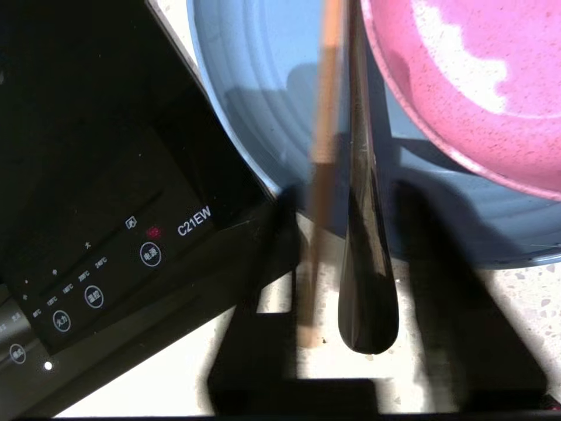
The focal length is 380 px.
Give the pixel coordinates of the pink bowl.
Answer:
(526, 88)

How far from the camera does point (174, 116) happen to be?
18.8 cm

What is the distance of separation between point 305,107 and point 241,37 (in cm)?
3.6

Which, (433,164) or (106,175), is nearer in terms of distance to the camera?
(433,164)

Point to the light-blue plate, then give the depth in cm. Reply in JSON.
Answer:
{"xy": [252, 88], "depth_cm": 15.5}

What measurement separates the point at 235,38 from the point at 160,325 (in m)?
0.145

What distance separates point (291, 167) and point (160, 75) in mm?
84

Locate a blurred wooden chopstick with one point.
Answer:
(322,147)

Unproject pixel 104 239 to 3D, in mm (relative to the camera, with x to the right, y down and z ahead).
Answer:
(-93, 16, 211)

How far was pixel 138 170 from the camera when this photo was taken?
198 mm

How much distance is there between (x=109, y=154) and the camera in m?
0.204

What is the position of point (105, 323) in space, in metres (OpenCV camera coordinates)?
(-0.096, 0.062, 0.218)

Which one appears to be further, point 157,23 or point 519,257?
point 157,23

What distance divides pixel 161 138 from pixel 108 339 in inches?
4.56

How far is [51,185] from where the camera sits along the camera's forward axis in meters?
0.220

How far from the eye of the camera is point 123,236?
8.14 inches

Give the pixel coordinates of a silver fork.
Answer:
(366, 281)

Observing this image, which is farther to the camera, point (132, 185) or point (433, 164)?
point (132, 185)

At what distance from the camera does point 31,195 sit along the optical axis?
22.7 centimetres

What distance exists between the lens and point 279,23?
151 millimetres

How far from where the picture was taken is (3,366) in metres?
0.255

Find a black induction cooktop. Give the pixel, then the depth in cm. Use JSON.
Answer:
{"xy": [89, 175], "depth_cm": 21.0}
